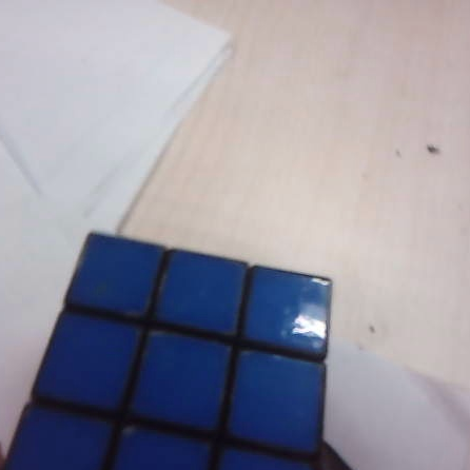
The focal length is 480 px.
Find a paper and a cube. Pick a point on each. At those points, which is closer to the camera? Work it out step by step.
Paper: pixel (399, 426), depth ≈ 14.8 cm
Cube: pixel (182, 376), depth ≈ 9.4 cm
Depths: 9.4 < 14.8
Closer: cube
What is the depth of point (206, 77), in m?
0.207
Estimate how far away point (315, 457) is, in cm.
8.9
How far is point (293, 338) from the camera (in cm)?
9.8
